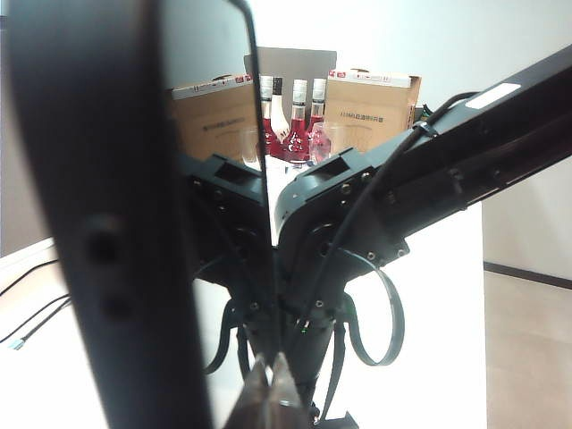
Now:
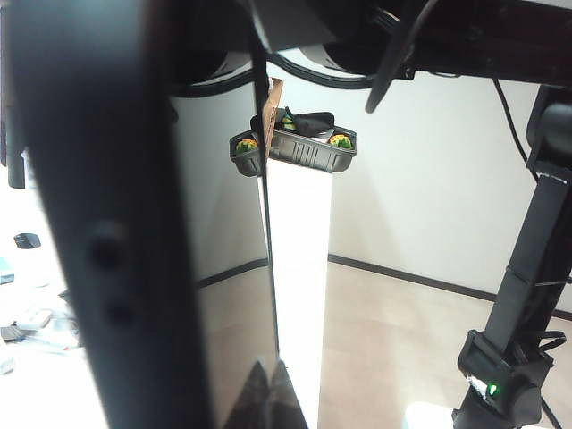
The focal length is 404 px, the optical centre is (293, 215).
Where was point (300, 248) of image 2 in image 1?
[450, 250]
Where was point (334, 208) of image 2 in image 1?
[483, 210]
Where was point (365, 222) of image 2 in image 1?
[522, 225]
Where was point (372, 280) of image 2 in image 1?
[534, 290]
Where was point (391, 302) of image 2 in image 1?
[560, 316]
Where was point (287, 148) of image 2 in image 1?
hidden
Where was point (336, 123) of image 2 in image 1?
hidden
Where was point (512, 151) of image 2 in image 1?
out of view
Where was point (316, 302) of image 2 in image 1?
[475, 306]
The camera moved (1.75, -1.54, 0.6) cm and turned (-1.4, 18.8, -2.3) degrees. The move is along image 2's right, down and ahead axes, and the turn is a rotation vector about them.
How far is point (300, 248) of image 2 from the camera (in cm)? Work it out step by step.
Match in image 1: (450, 250)
Lens distortion: small
With the camera's turn undone = (450, 250) rotated by (1.4, -18.8, 2.3) degrees = (309, 241)
Parallax in x = 309 - 300 = 9 px, too small to triangulate
Depth by eye: about 85.2 cm
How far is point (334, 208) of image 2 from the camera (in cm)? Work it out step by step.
Match in image 1: (483, 210)
Lens distortion: small
With the camera's turn undone = (483, 210) rotated by (1.4, -18.8, 2.3) degrees = (339, 205)
Parallax in x = 339 - 334 = 5 px, too small to triangulate
Depth by eye: about 226.8 cm
